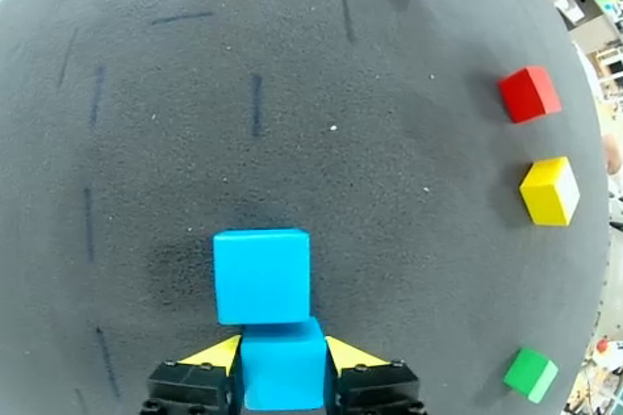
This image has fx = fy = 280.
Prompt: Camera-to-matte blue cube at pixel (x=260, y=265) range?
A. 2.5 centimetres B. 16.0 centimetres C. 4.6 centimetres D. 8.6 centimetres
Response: D

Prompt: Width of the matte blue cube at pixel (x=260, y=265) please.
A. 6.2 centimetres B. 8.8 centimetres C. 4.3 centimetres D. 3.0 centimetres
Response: D

